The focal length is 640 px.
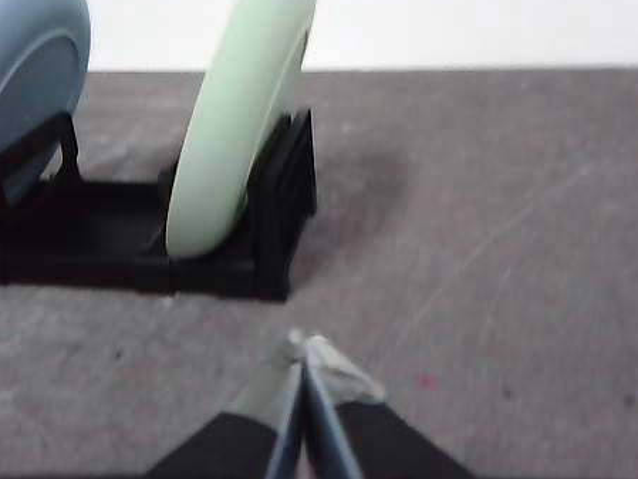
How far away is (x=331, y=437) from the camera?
0.094 meters

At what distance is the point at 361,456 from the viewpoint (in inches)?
3.33

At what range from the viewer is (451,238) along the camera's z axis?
42.5 centimetres

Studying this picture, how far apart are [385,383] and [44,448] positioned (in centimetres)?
15.9

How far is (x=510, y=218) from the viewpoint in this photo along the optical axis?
443mm

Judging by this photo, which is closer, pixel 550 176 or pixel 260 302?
pixel 260 302

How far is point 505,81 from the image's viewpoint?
0.691 m

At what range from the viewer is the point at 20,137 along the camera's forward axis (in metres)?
0.405

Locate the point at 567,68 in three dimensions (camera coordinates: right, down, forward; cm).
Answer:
(27.5, -18.9, 71.5)

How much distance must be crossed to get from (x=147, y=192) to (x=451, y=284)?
0.233 meters

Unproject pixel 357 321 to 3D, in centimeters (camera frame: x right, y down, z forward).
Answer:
(2.1, 4.6, 35.5)

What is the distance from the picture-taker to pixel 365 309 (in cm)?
36.5

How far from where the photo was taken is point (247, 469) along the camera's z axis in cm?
8.0

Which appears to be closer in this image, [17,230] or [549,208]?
[17,230]

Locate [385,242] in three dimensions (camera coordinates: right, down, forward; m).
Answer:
(0.044, 0.002, 0.424)

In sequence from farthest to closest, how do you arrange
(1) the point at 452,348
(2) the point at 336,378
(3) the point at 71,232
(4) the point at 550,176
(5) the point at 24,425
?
(4) the point at 550,176, (3) the point at 71,232, (1) the point at 452,348, (5) the point at 24,425, (2) the point at 336,378

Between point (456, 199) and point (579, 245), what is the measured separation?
0.094m

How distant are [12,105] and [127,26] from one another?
456 millimetres

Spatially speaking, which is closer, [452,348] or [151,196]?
[452,348]

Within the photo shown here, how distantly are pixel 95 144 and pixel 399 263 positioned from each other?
347 mm

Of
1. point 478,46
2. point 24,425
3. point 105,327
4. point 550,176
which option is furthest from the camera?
point 478,46

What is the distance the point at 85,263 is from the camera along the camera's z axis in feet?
1.269

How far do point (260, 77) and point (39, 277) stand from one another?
0.206 meters
